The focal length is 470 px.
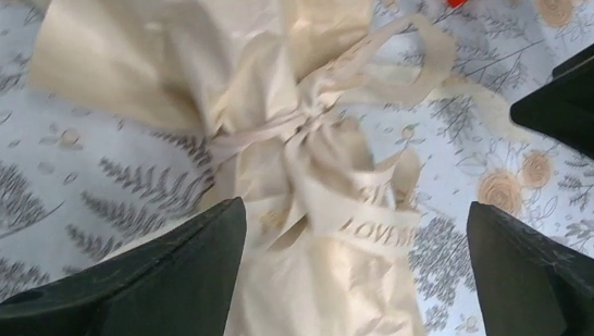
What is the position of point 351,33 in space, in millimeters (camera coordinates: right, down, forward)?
(31, -76, 260)

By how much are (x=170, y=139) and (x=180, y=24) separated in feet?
0.288

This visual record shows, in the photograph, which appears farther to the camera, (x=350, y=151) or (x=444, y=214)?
(x=444, y=214)

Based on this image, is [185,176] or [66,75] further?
[185,176]

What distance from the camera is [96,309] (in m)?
0.074

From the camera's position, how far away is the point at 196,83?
0.675 ft

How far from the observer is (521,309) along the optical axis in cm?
9.6

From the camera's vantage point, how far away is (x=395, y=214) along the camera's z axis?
232 millimetres

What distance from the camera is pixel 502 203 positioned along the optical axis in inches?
12.91

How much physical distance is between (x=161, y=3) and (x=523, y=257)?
6.44 inches

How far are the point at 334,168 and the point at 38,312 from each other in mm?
151

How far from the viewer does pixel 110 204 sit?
10.36 inches

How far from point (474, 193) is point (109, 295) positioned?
28.8 cm

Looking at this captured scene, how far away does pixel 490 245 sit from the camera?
0.120m

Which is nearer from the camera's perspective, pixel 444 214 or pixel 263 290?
pixel 263 290

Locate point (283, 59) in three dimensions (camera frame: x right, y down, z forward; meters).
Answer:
(-0.005, -0.047, 0.203)

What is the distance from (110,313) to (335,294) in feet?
0.552

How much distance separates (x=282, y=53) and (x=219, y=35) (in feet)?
0.089

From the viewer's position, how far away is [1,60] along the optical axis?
25.4 cm

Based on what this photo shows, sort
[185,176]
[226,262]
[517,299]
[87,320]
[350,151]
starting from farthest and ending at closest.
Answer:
[185,176] > [350,151] > [226,262] > [517,299] > [87,320]

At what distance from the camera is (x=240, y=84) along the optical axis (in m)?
0.208

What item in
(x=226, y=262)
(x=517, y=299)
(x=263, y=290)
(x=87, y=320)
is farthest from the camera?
(x=263, y=290)

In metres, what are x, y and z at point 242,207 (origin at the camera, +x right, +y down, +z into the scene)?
(-0.017, 0.012, 0.154)
